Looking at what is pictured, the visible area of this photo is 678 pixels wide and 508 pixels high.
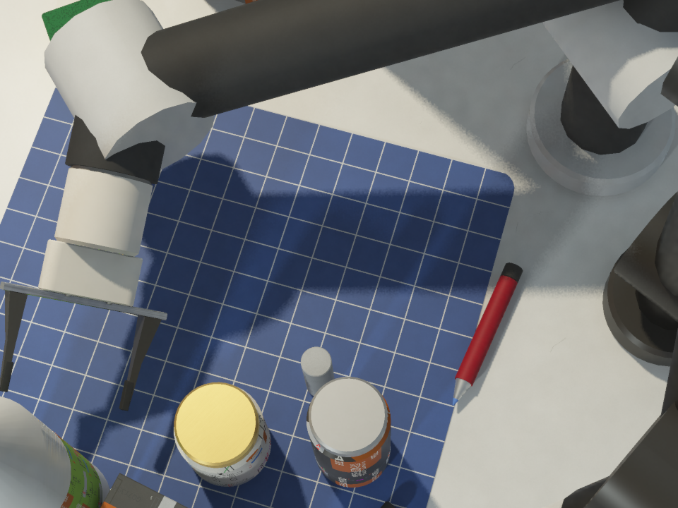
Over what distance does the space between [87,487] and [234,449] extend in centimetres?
11.7

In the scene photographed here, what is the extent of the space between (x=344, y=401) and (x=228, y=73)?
0.266 m

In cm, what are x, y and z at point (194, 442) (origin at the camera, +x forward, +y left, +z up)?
(105.3, 11.4, -14.9)

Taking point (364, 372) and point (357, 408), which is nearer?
point (357, 408)

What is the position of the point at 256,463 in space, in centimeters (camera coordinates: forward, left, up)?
(109.7, 6.8, -17.2)

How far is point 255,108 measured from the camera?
124.9 cm

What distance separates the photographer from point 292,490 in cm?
113.3

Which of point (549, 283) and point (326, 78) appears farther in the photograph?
point (549, 283)

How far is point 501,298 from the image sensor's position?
3.819ft

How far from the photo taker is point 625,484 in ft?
2.039

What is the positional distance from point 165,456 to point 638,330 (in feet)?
1.367

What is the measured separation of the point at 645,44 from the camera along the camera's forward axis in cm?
100.2

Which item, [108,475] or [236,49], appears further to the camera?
[108,475]

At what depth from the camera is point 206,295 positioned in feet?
3.908

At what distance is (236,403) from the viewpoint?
1061 mm

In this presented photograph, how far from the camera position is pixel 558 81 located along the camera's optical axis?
1209 millimetres

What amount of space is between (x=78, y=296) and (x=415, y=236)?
313 mm
